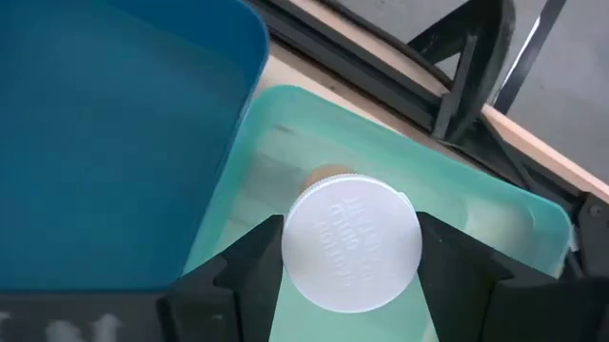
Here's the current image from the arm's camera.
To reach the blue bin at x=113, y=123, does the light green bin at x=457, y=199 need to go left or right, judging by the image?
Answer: left
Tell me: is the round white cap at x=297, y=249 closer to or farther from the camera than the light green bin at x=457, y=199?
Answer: closer
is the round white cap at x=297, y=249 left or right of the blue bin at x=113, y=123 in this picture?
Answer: right
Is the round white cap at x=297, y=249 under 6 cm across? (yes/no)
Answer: yes
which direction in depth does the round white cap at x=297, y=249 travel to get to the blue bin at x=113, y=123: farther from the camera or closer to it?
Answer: farther
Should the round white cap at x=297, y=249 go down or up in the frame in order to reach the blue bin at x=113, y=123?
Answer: up
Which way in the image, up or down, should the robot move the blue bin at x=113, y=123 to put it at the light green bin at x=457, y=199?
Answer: down
